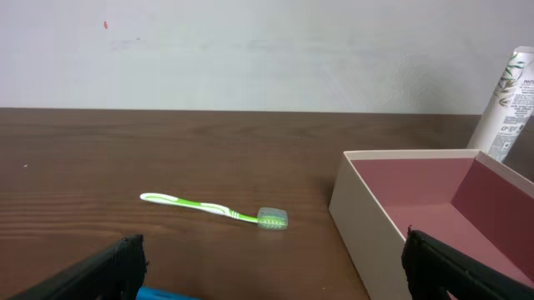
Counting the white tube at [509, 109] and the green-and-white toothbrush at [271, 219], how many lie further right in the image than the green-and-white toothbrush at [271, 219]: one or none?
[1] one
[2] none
[1] one
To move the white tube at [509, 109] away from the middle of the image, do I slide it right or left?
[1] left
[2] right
[2] right
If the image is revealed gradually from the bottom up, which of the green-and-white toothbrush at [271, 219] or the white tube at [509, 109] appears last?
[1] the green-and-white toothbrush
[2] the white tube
[2] the white tube
